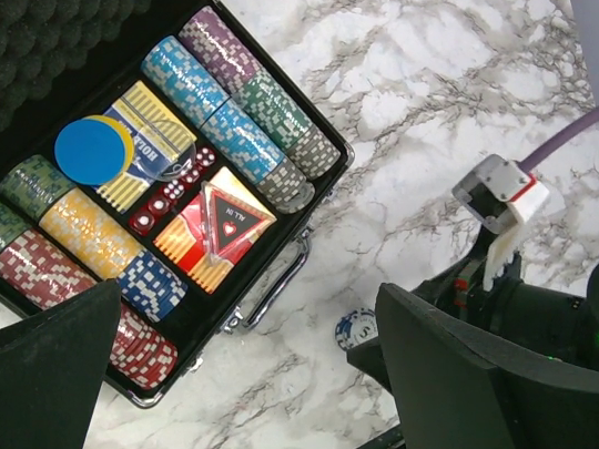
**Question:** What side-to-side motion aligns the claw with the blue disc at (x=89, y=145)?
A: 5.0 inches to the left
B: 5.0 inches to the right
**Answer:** A

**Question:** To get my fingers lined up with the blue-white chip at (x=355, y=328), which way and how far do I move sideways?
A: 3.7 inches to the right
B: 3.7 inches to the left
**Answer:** A

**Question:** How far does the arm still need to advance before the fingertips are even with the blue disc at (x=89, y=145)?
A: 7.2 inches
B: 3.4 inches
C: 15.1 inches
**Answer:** A

